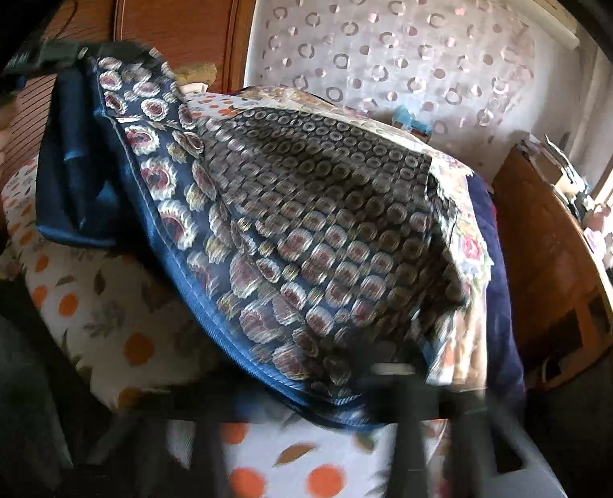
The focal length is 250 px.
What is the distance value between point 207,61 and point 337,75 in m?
1.16

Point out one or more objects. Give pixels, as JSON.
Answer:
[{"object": "orange-print sheet", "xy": [120, 319]}]

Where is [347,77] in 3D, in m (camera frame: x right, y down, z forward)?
(0.329, -1.403, 1.678)

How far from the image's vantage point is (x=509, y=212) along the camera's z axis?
1.34m

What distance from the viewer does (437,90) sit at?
146.7 cm

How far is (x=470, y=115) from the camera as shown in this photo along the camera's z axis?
145.8 cm

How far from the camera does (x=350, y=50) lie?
1503 mm

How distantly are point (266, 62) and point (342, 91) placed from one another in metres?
0.74

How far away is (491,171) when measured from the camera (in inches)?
65.31

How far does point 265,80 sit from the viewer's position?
6.239 feet

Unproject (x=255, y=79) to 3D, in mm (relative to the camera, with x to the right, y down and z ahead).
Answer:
(-473, -1587, 1909)

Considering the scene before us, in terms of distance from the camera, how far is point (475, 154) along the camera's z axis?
164.0 cm

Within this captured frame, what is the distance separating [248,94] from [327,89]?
89.5cm

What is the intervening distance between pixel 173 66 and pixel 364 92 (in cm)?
148.9

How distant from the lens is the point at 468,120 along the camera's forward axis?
4.899ft
